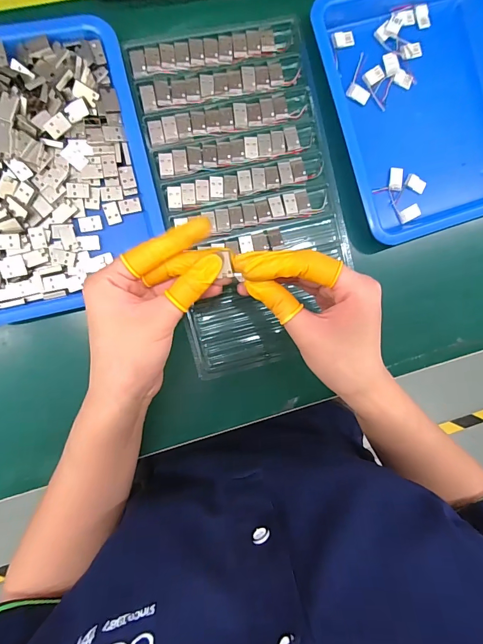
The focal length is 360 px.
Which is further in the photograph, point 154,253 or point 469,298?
point 469,298

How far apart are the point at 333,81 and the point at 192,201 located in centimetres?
15.8

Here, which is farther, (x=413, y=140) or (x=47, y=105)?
(x=413, y=140)

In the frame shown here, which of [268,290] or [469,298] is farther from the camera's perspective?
[469,298]

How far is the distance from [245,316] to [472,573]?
0.796 feet

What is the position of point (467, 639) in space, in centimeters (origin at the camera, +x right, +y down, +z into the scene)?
(10.3, 14.5, 15.5)

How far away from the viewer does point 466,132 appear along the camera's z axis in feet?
1.146

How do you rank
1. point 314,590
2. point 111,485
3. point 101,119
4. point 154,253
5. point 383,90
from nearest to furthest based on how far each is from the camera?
1. point 314,590
2. point 154,253
3. point 111,485
4. point 101,119
5. point 383,90

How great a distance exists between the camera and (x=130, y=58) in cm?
31.8

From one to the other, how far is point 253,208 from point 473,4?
0.272 metres

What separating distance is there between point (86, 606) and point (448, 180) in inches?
17.55

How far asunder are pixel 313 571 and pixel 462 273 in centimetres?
30.9

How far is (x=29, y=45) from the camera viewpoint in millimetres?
298

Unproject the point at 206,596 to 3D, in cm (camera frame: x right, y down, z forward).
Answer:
(-1.7, 14.1, 18.2)

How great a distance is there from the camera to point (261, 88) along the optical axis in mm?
328

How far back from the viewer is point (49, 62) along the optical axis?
11.78 inches

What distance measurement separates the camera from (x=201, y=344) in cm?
33.2

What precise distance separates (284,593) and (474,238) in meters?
0.353

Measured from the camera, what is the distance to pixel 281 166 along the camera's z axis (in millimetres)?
332

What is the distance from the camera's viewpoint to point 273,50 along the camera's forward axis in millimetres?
327

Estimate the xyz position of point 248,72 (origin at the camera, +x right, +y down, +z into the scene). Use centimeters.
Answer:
(0.7, -21.8, 32.7)

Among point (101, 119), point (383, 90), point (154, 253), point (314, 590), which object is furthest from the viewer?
point (383, 90)

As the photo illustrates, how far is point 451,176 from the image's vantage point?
351 mm
